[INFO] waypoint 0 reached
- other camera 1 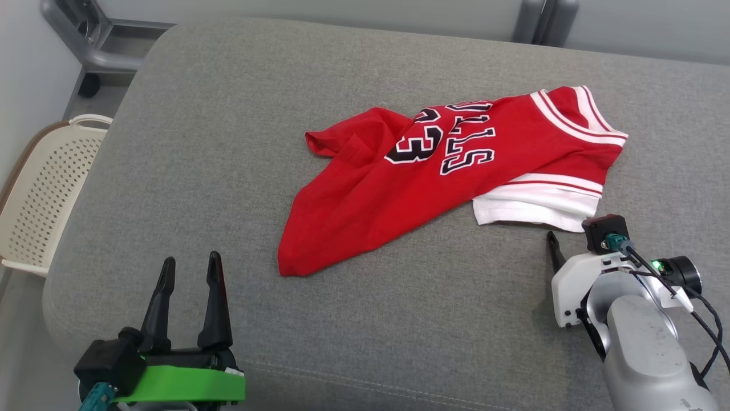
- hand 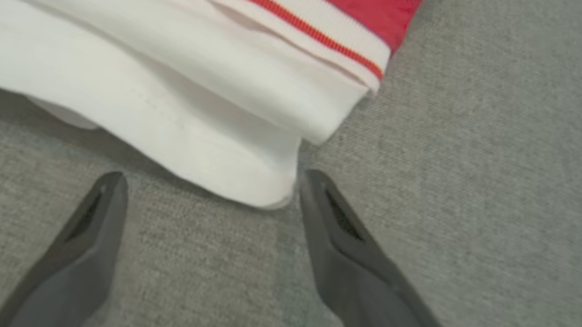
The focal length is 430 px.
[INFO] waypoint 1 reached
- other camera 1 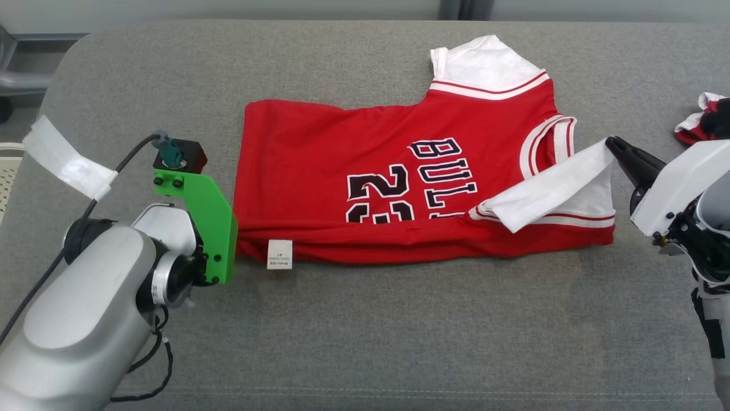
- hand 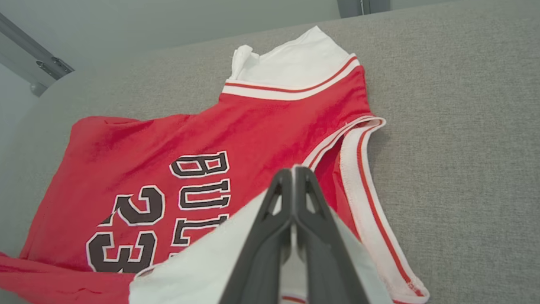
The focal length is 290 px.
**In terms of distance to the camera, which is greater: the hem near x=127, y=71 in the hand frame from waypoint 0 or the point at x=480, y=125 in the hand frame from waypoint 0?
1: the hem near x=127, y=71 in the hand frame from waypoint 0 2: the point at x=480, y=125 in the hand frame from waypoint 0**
2

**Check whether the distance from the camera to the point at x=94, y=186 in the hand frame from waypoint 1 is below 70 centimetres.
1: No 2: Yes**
2

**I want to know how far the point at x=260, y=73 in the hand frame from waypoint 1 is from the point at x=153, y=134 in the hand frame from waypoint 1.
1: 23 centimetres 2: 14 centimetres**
2

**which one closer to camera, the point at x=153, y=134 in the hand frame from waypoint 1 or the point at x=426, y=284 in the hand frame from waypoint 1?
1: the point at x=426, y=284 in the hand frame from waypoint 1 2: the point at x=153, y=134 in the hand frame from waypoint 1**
1

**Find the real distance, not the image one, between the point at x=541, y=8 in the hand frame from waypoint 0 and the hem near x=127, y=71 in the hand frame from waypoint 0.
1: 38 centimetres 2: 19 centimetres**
2

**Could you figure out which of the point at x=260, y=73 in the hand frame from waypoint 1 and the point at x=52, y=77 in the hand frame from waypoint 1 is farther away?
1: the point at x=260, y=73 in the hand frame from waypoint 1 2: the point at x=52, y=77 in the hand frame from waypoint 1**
2

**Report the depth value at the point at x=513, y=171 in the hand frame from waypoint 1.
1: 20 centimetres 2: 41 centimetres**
1

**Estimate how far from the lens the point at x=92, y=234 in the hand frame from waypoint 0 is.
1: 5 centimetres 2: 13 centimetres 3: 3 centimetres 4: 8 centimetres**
4

